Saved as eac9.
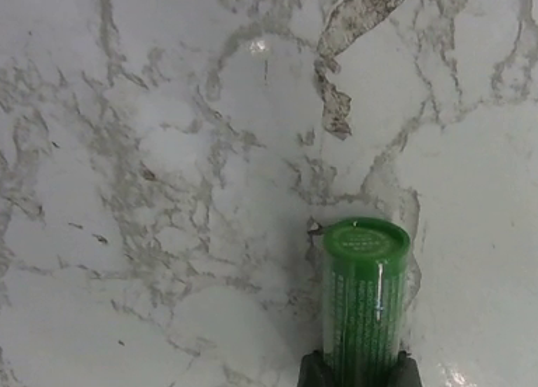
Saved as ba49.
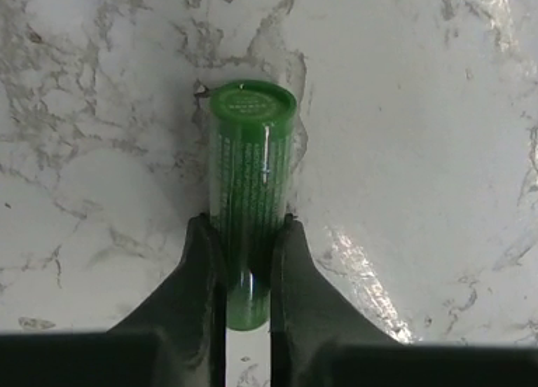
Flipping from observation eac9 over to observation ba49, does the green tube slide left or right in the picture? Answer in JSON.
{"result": "left"}
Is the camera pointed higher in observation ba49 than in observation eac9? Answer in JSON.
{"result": "no"}
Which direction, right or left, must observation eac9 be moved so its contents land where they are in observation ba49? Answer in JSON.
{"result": "left"}
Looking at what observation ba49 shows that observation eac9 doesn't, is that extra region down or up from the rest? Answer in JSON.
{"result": "down"}
